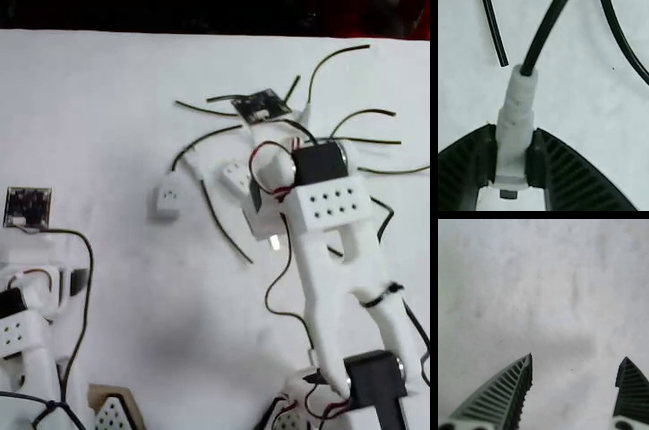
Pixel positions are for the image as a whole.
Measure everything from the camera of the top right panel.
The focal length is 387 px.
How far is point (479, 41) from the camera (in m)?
0.226
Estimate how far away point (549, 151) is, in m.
0.123
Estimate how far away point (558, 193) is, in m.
0.102
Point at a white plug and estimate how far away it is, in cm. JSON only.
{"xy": [518, 97], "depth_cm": 12.1}
